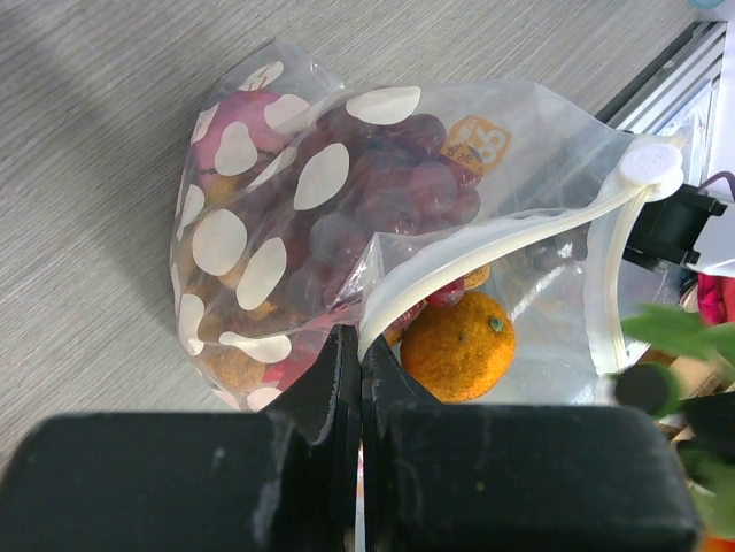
<question>distance left right from fingers to the red fruit @ (432, 186), in mm?</question>
<answer>right by 25 millimetres</answer>
<question>Determine the axial distance between the fingertips and the red fruit @ (432, 186). (in mm)</question>
<answer>~40 millimetres</answer>
